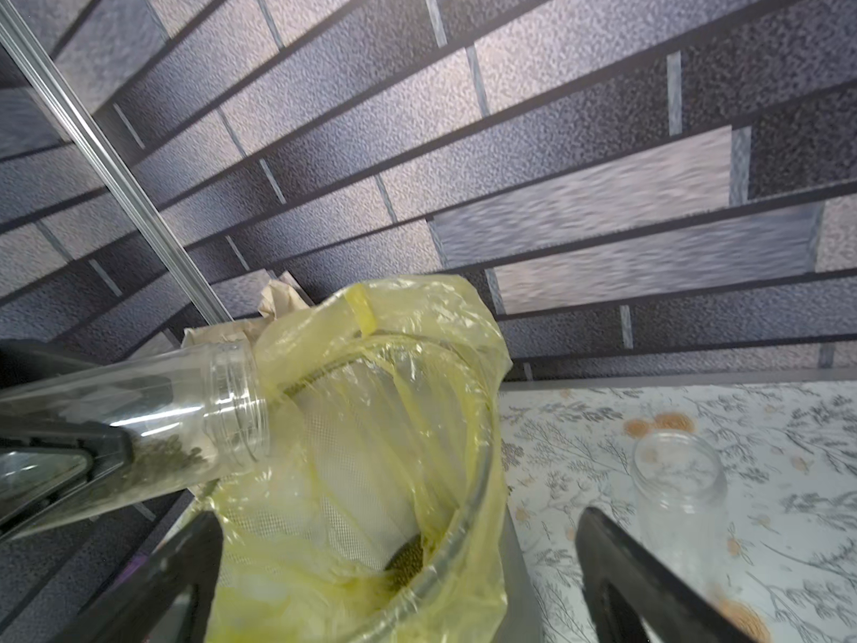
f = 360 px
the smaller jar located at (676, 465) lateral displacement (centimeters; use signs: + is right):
+19.9
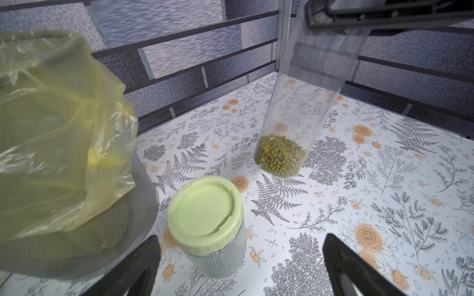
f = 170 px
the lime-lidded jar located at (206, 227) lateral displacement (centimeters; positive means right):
-3.3
